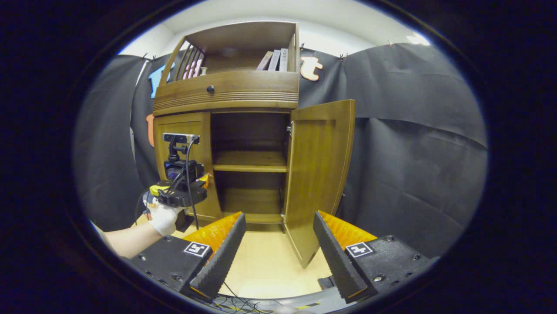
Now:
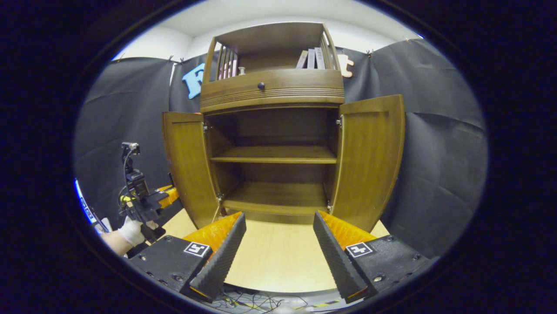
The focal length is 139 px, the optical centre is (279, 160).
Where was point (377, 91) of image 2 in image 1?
[343, 95]
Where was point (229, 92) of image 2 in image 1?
[180, 95]
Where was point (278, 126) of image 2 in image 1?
[233, 130]
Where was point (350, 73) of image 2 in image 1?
[316, 76]
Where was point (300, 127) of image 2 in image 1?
[256, 132]
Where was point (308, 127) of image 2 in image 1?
[264, 131]
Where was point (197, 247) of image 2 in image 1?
on the gripper
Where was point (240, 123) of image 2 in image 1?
hidden
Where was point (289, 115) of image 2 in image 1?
[245, 119]
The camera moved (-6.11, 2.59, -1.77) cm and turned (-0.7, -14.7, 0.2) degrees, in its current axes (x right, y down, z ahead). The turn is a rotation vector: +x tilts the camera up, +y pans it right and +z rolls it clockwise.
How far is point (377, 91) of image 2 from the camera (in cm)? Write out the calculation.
Match in image 1: (343, 95)
Lens distortion: too large to triangulate
Depth by eye ≈ 83.2 cm
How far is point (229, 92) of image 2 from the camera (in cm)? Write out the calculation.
Match in image 1: (180, 95)
Lens distortion: too large to triangulate
Depth by eye ≈ 44.0 cm
